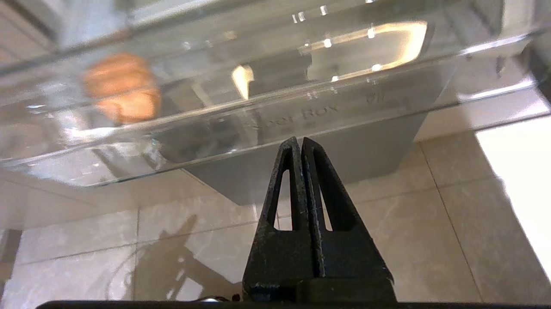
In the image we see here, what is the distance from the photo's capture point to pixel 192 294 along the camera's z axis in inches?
41.37

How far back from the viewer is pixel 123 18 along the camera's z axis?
36.8 cm

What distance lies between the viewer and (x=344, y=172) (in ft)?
3.104

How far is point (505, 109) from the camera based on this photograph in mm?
1000
